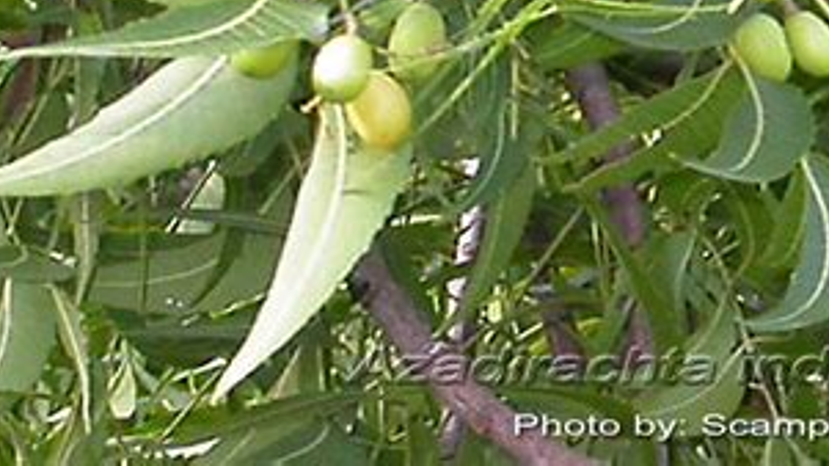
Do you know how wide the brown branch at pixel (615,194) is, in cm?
0.8 cm.
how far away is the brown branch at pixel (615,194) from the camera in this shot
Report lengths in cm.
115.5 cm.
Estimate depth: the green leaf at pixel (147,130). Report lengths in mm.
790 mm.
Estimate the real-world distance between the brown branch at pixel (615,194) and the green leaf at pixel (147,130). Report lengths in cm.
38.1 cm.
